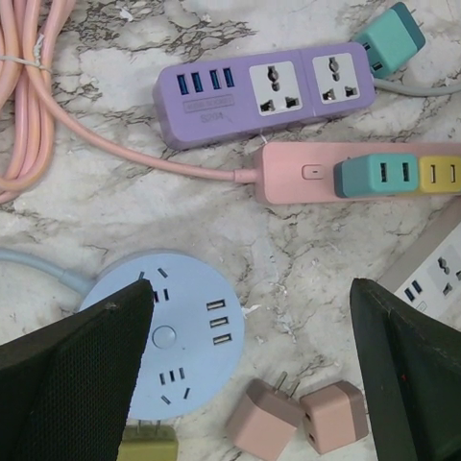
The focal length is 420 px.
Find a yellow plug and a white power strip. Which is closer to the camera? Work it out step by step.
Yellow plug: at (442, 168), depth ≈ 28.8 cm
White power strip: at (458, 244), depth ≈ 35.1 cm
Depths: 28.8 < 35.1
Closer: yellow plug
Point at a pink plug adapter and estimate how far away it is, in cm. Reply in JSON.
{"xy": [294, 165], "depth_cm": 29.7}
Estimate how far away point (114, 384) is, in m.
0.111
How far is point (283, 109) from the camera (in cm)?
28.9
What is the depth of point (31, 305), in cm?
26.3
